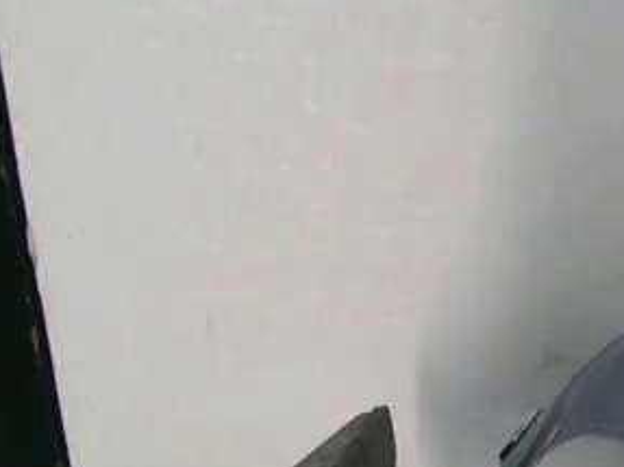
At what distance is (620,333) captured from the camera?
152mm

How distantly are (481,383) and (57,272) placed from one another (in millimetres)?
74

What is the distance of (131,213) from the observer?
0.166m

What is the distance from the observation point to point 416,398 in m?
0.164

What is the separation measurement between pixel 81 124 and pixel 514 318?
0.249 feet

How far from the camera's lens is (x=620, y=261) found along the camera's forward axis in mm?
149

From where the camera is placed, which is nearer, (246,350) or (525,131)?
(525,131)

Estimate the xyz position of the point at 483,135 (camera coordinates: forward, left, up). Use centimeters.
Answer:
(14.9, -2.7, 1.6)

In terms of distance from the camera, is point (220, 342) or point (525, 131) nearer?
point (525, 131)

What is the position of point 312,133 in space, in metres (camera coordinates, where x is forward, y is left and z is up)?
(0.155, -0.001, 0.016)

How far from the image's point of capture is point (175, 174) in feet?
0.533

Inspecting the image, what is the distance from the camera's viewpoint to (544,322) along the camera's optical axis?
155 millimetres

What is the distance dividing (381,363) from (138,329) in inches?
1.66

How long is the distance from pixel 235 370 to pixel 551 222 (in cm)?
6.1

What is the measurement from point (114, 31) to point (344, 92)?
3.6 centimetres

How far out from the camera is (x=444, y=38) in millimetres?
146

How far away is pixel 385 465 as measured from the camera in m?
0.134

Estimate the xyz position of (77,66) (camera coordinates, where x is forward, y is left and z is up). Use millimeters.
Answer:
(161, 35, 25)

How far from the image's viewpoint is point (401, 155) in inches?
6.01

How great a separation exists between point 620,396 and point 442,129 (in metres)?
0.055
